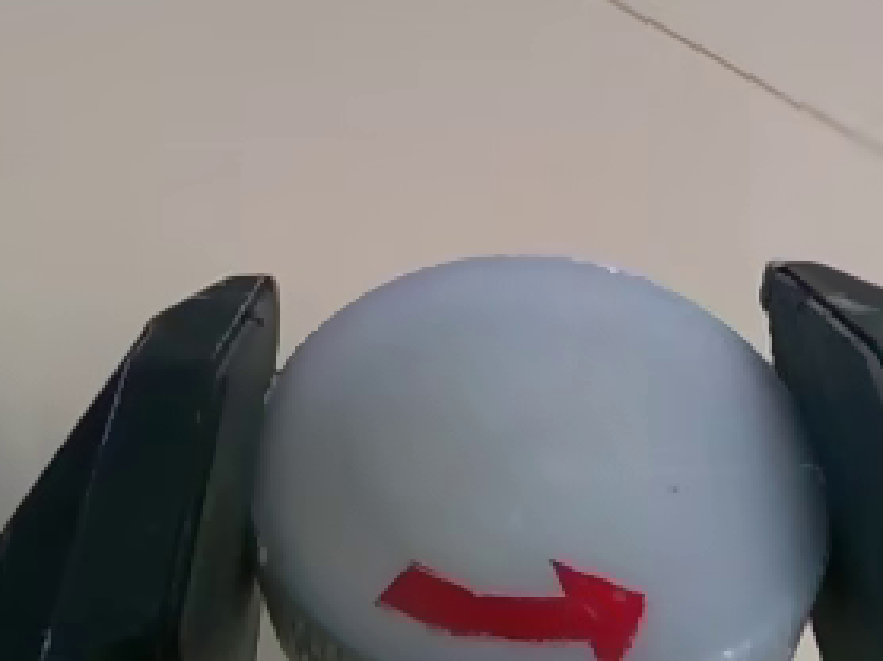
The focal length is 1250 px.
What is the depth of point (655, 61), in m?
0.564
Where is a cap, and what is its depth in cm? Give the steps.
Position in the image: (538, 510)
Opposite edges: (255, 524), (824, 524)
Span in the image = 824 − 255 = 569 px
True span ≈ 4.9 cm
Distance from the camera = focal length × true span ÷ span in the image = 1250 × 4.9 ÷ 569 = 10.8 cm
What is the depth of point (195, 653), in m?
0.085
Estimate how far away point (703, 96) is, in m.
0.544
